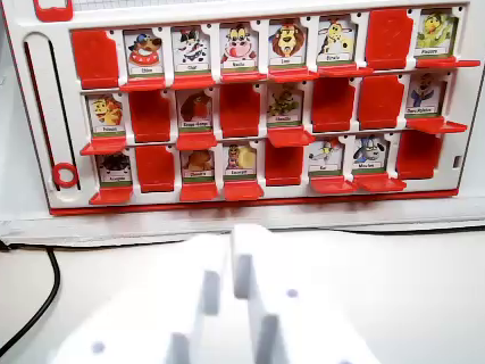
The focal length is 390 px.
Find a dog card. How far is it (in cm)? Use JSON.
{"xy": [144, 60], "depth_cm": 26.8}
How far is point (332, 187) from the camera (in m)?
0.29
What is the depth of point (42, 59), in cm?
26.4
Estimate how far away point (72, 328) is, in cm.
29.7
